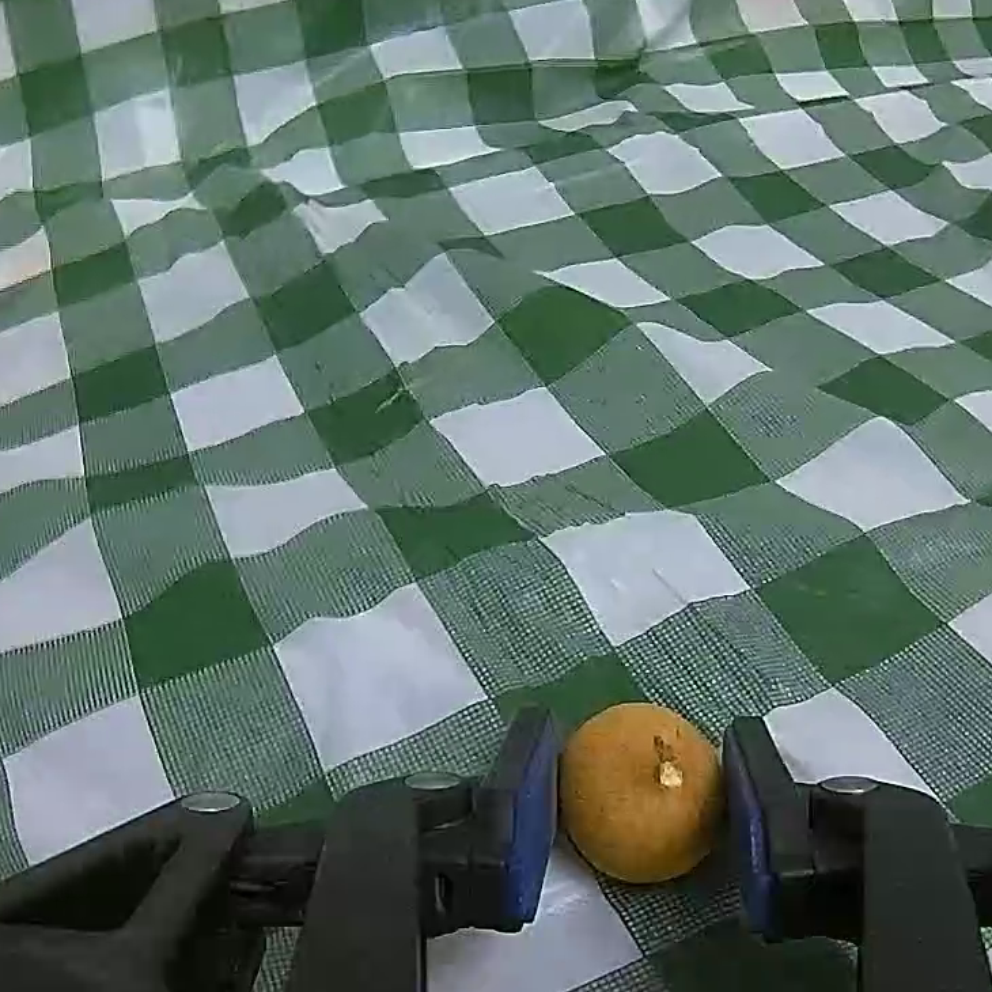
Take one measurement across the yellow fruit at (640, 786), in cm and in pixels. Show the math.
Real size ≈ 2.5 cm
Opposite edges: (640, 703), (640, 882)
Size in the image = 882 - 703 = 179 px
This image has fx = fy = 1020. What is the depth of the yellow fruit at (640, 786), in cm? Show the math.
Distance from the camera = focal length × real size / size in the image = 1020 × 2.5 / 179 = 14.2 cm
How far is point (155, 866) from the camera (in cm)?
8.1
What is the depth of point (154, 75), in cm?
34.3
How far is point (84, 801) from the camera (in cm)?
15.4
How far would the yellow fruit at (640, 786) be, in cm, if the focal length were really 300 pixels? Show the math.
Distance from the camera = focal length × real size / size in the image = 300 × 2.5 / 179 = 4.2 cm
